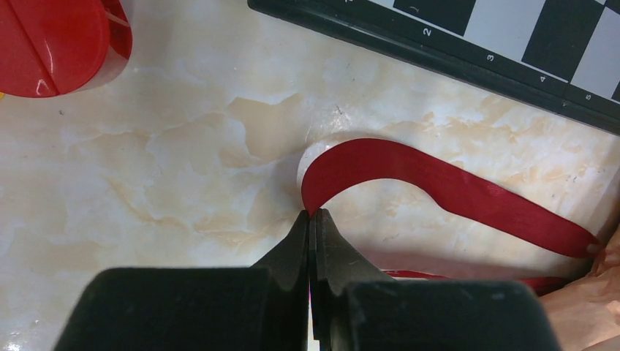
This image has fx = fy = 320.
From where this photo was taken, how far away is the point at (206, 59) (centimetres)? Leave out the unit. 12.1
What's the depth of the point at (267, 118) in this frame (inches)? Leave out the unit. 5.3
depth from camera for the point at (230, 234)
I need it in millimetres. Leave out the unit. 147
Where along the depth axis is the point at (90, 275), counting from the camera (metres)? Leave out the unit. 0.133
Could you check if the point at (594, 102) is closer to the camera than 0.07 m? no
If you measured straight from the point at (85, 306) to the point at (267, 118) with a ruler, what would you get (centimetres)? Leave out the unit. 11.1
